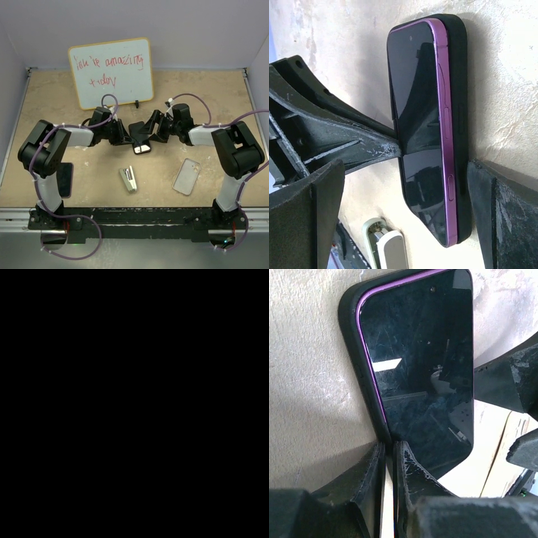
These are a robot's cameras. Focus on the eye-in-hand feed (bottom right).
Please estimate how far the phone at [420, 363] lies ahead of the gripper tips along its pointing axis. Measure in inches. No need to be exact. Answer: 1 inch.
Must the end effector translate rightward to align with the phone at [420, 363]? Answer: Yes.
